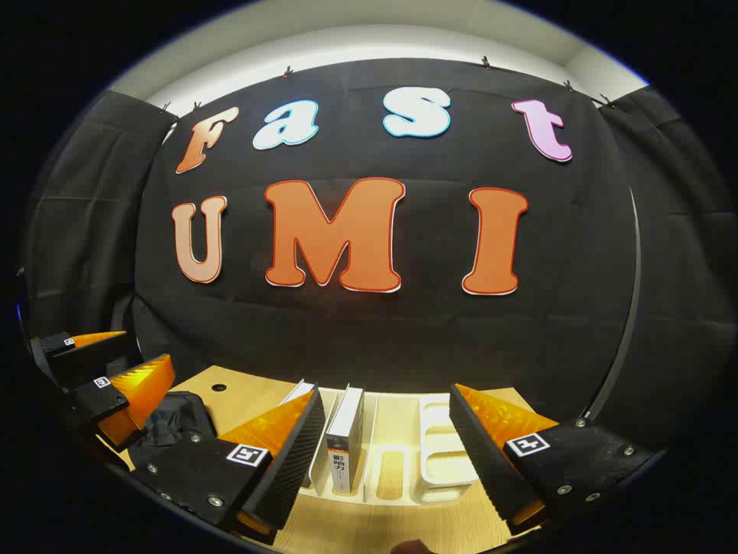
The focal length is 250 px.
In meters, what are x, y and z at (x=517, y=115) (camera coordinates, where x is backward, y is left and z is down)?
(-0.482, -0.433, -0.548)

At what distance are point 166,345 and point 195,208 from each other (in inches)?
27.79

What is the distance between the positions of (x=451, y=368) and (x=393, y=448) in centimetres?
32.6

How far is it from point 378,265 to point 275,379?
58.2cm

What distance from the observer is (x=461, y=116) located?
0.514 m

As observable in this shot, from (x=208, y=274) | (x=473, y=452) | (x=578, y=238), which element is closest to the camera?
(x=473, y=452)

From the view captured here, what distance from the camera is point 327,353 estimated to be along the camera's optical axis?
0.698 m

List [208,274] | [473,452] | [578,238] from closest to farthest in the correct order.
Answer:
[473,452] < [578,238] < [208,274]

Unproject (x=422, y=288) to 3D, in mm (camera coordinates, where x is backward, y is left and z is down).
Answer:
(-607, -132, 33)

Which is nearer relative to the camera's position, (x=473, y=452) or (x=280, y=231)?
(x=473, y=452)

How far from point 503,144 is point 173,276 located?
3.851ft

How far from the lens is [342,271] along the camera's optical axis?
2.029 feet

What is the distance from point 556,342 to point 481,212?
0.516m

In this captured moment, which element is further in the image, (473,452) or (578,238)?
(578,238)

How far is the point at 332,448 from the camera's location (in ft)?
0.851

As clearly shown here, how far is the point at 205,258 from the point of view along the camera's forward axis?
675 millimetres

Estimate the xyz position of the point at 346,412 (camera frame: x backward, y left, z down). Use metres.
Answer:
(-0.320, 0.035, 0.229)

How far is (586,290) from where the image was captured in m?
0.545

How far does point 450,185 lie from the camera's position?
1.795ft

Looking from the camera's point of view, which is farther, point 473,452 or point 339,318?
point 339,318

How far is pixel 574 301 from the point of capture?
1.835ft

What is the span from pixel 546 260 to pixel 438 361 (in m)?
0.449

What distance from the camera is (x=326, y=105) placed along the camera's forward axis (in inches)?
21.85
